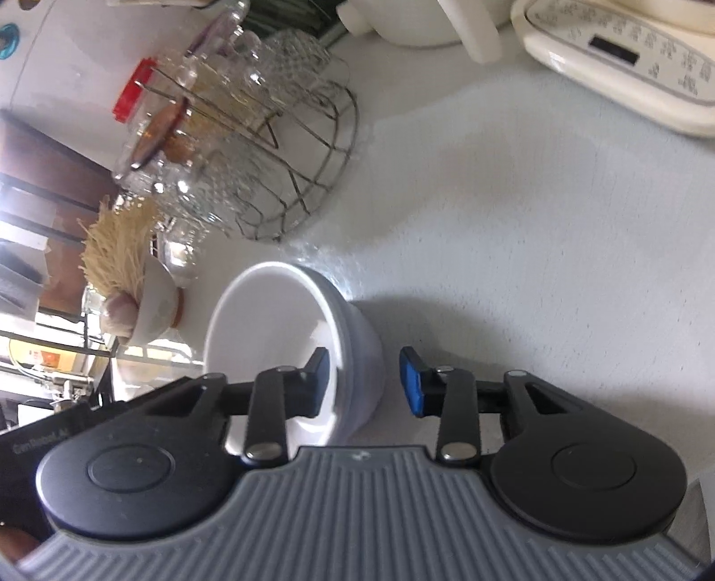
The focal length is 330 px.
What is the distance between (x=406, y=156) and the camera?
8.52 inches

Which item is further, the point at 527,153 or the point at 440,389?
the point at 527,153

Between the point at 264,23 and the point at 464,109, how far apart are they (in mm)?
244

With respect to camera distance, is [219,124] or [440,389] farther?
[219,124]

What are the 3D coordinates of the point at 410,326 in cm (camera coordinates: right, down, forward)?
(2.8, 3.0, 18.7)

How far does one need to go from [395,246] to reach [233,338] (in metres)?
0.113

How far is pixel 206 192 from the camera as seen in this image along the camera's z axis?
0.208 meters

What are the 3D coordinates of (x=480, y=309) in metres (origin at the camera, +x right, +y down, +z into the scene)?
(0.063, 0.019, 0.166)

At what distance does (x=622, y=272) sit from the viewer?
0.125 metres

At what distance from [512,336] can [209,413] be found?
14.2cm

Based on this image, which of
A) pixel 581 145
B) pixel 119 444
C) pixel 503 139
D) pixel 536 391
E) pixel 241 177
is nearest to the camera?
pixel 119 444

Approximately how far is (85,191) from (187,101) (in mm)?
352

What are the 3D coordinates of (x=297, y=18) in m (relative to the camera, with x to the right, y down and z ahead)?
(-0.070, -0.278, 0.274)

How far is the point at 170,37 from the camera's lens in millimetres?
291

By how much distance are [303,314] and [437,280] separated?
79 millimetres

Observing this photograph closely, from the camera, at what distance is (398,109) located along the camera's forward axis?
9.08 inches

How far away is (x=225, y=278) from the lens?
0.309 meters

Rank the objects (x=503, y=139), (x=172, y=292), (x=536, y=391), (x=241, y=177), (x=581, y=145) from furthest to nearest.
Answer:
1. (x=172, y=292)
2. (x=241, y=177)
3. (x=503, y=139)
4. (x=581, y=145)
5. (x=536, y=391)

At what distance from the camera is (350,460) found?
54 mm

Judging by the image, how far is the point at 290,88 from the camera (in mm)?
212

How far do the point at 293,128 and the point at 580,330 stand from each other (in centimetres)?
29.3

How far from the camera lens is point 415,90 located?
22.5 cm
